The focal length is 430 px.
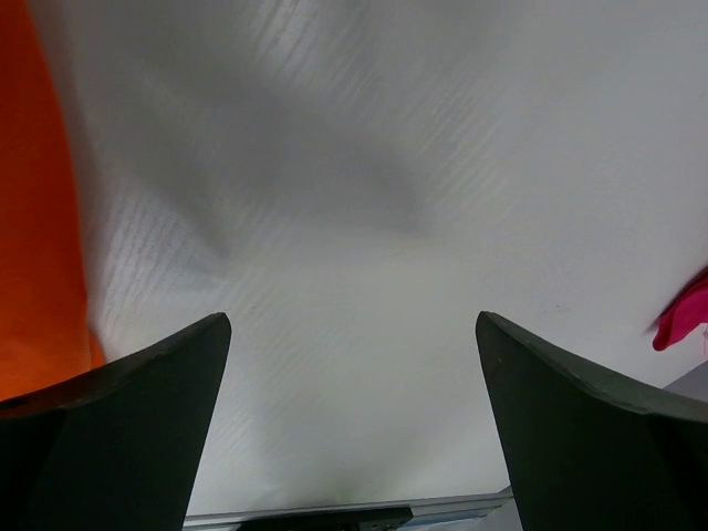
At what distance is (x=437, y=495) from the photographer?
465 mm

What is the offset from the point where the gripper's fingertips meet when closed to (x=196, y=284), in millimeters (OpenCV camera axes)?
(-57, -13, 7)

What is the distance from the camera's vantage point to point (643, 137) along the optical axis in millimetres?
175

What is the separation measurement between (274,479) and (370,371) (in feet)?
0.43

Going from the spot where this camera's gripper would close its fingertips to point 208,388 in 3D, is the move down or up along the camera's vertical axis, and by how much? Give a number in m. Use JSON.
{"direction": "down", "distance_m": 0.018}

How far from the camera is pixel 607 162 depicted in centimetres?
17.9

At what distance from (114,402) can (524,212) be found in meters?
0.17

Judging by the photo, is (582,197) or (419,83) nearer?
(419,83)

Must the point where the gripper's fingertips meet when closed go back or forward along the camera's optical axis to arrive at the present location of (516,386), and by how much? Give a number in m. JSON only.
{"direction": "back", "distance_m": 0.034}

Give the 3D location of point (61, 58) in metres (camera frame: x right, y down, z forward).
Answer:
(-0.067, -0.049, 0.098)

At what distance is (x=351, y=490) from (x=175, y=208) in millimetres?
320

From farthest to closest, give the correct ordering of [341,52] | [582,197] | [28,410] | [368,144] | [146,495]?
[582,197] → [368,144] → [341,52] → [146,495] → [28,410]

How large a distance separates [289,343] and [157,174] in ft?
0.33

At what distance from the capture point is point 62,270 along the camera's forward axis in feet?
0.44

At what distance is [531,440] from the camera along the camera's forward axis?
0.11 metres

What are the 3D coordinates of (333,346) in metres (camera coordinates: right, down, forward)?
(-0.011, 0.037, 0.210)

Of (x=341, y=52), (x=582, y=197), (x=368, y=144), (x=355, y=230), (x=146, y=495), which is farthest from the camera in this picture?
(x=582, y=197)

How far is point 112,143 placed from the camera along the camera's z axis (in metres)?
0.11

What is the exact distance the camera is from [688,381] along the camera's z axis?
1.507 ft

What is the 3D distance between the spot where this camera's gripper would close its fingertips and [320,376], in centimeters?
8.7

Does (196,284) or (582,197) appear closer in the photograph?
(196,284)

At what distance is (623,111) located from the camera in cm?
16.2

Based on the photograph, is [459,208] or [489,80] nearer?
[489,80]

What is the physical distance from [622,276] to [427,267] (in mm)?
139

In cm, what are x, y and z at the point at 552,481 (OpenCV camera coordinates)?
(4.4, 4.7, 9.5)

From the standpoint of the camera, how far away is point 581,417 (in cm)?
8.2

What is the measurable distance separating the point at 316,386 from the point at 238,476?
4.14 inches
